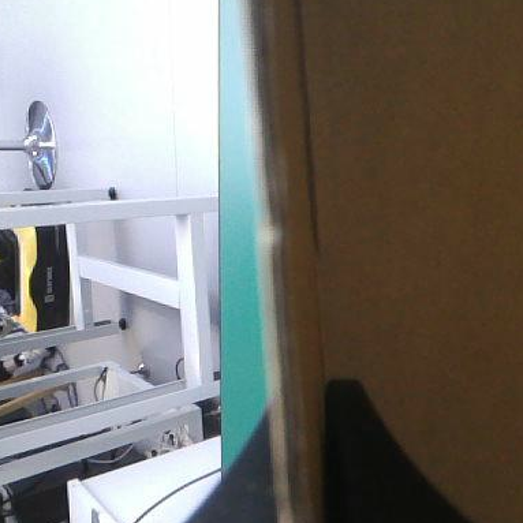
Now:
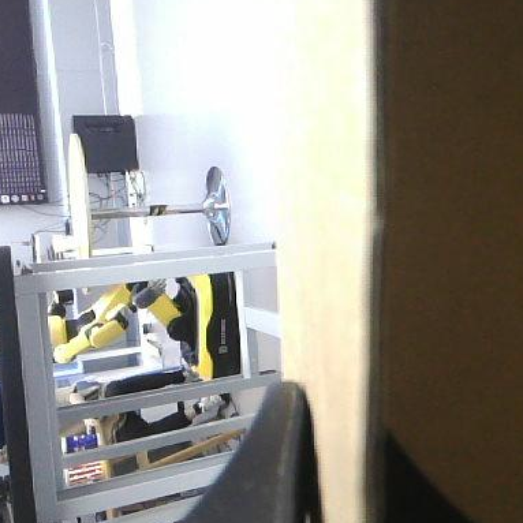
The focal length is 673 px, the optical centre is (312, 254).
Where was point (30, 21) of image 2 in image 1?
out of view
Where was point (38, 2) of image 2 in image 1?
out of view
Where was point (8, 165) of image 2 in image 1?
out of view
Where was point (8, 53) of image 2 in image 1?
out of view
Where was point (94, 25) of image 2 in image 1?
out of view
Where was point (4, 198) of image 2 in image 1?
out of view
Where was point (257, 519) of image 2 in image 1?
on the gripper
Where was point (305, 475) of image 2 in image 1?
on the gripper
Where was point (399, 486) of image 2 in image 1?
on the gripper
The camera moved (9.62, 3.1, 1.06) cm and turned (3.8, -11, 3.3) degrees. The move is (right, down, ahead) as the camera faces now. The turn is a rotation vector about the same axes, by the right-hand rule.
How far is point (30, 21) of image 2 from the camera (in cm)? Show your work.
Same point in image 1: out of view, so can't triangulate
Estimated depth ≈ 403.3 cm
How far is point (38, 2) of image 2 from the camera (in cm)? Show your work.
Same point in image 1: out of view, so can't triangulate
Estimated depth ≈ 401.4 cm
